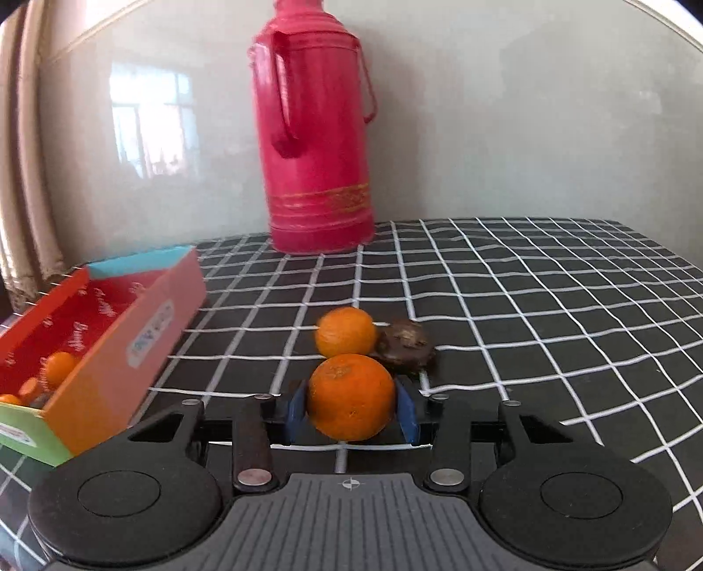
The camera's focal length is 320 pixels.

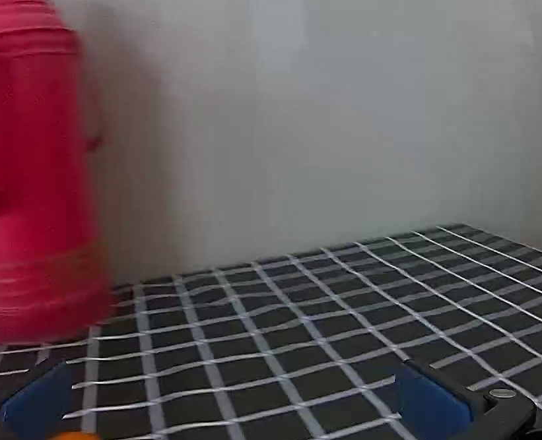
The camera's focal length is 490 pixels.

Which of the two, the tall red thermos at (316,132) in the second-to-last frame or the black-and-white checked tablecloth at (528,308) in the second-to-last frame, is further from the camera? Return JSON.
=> {"result": "tall red thermos"}
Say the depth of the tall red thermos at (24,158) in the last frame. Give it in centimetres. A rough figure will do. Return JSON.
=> {"result_cm": 37}
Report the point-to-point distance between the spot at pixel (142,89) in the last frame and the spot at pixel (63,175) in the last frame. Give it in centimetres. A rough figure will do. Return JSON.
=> {"result_cm": 17}
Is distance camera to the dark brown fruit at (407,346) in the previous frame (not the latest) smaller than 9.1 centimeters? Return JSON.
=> {"result": false}
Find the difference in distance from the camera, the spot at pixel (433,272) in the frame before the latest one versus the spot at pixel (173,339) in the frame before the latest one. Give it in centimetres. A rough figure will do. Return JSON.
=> {"result_cm": 8}
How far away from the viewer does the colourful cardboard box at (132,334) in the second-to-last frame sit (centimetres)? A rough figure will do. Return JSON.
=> {"result_cm": 18}
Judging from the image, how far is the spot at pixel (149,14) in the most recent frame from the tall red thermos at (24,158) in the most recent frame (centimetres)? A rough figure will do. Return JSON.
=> {"result_cm": 25}
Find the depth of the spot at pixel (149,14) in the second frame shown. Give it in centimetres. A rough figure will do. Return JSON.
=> {"result_cm": 52}
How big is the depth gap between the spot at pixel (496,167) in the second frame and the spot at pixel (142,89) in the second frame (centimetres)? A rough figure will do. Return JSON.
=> {"result_cm": 17}
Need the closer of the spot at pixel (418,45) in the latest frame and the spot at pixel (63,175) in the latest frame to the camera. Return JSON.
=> {"result": "spot at pixel (63,175) in the latest frame"}
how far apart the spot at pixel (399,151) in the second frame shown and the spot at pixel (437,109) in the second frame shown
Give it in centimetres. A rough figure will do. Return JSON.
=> {"result_cm": 9}
